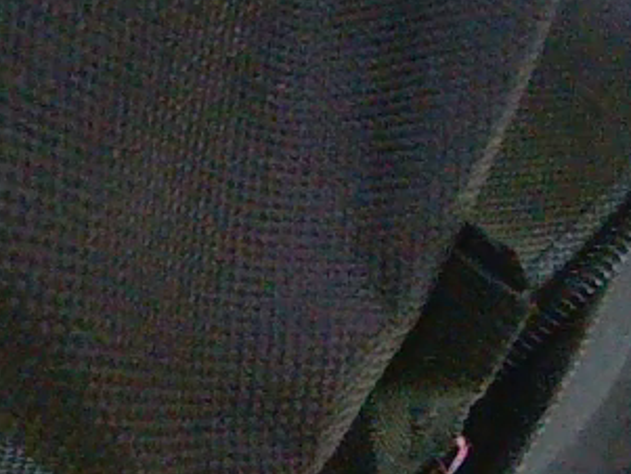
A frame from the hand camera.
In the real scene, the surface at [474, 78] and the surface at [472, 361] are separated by 3.2 cm, point to point.
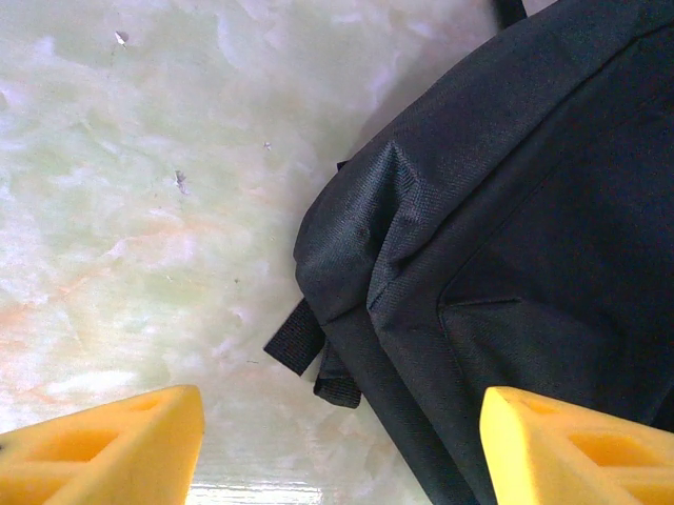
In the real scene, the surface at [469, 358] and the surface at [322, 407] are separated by 8.1 cm, point to point.
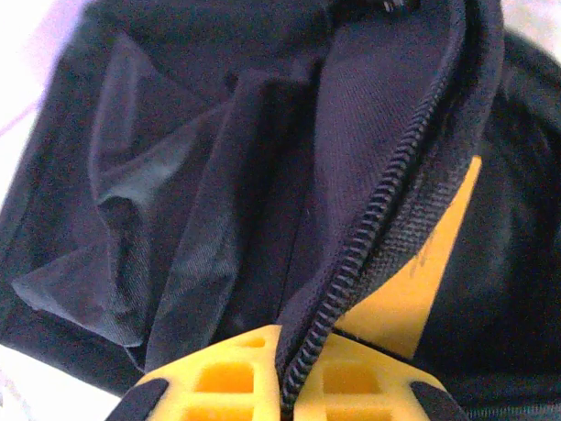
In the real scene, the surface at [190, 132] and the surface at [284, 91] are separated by 7.6 cm, point to point.
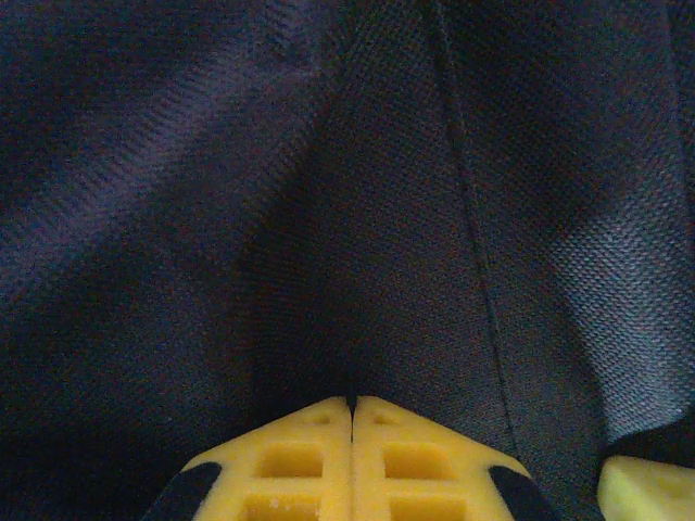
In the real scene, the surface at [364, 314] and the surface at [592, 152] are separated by 5.3 cm, point to point.
